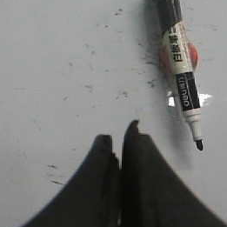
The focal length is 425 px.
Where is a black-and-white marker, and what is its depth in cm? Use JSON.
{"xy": [176, 66], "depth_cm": 32.5}
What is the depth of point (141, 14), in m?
0.357
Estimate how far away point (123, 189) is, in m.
0.114
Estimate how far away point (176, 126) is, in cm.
34.1
